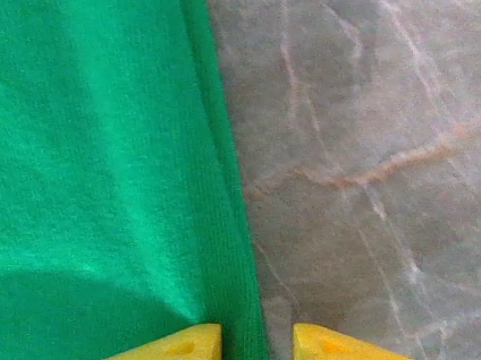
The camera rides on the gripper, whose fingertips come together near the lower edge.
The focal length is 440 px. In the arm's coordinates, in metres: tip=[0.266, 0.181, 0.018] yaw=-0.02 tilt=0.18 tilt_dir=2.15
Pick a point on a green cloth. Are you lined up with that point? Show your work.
Green cloth: at (69, 226)
Where the gripper would land: (259, 343)
Error right in the picture ≈ -0.040 m
Error up in the picture ≈ 0.025 m
Picture right, in the arm's axes = (cos(yaw), sin(yaw)) = (cos(-0.02), sin(-0.02)) = (1.000, -0.020)
Picture up, in the arm's axes = (-sin(yaw), cos(yaw)) = (0.020, 1.000)
Move = error right × picture right + error up × picture up = -0.040 × (1.000, -0.020) + 0.025 × (0.020, 1.000) = (-0.040, 0.026) m
Target = tip + move = (0.266, 0.181) + (-0.040, 0.026) = (0.226, 0.207) m
Length of the move = √((-0.040)² + 0.026²) = 0.048 m
Lined up (within 0.02 m)? 0.048 ≥ 0.02, so no
